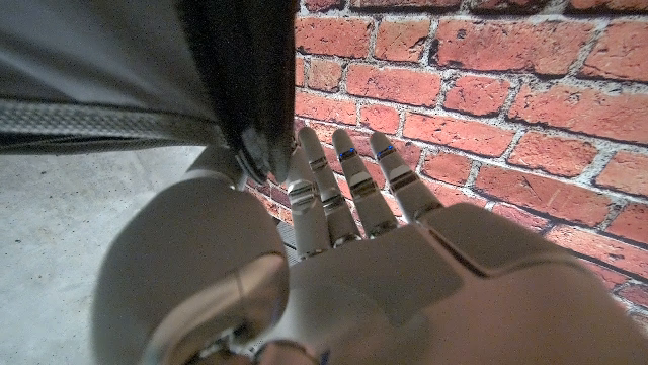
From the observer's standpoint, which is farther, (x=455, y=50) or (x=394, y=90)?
(x=394, y=90)

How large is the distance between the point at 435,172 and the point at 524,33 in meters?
0.241

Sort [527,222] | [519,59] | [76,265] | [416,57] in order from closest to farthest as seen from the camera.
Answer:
[519,59], [416,57], [527,222], [76,265]

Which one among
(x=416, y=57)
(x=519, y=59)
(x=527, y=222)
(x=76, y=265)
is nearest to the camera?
(x=519, y=59)

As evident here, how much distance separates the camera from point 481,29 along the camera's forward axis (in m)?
0.333

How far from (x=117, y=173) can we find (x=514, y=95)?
3.684ft

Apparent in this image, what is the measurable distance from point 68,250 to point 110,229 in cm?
11.7

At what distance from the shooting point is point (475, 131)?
1.338 feet

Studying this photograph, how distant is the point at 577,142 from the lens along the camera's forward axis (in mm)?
344

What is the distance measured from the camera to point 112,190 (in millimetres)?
805

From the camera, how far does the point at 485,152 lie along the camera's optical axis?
0.418 metres

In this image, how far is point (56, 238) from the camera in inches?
27.85

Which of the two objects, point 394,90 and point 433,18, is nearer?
point 433,18

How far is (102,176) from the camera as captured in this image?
76.8 centimetres

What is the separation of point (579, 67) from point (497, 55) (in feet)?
0.314

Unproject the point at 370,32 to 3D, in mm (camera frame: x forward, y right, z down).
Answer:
(412, 93, -260)

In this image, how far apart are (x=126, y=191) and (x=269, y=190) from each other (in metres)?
0.533

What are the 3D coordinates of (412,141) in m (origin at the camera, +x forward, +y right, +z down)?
(0.480, 0.199, -0.091)

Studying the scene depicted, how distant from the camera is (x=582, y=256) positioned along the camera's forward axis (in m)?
0.417

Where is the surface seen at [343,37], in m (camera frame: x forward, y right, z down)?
(0.441, 0.048, -0.271)

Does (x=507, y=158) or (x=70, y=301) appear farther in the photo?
(x=70, y=301)

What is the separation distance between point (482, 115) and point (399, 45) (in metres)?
0.182

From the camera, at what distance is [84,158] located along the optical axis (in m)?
0.714
